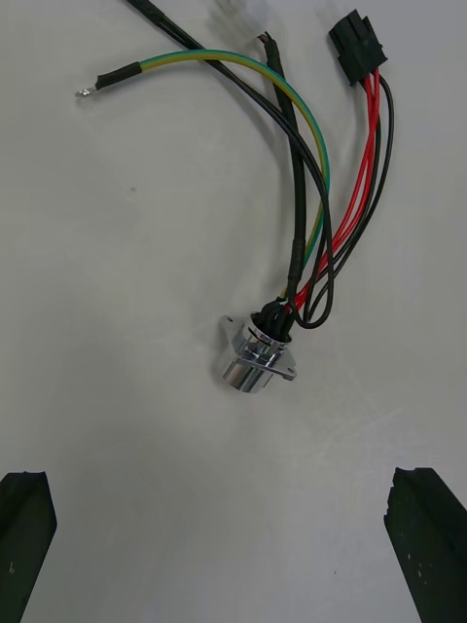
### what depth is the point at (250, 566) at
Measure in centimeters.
20.8 centimeters

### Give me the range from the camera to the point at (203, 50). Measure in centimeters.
14.7 centimeters

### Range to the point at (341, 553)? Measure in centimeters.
22.1 centimeters

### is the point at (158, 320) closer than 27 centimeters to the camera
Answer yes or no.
yes

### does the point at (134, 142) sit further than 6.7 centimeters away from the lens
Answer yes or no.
yes

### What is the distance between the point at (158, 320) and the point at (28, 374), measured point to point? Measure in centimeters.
5.9 centimeters

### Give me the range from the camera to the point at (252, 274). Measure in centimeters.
17.4 centimeters

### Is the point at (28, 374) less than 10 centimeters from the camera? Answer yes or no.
no

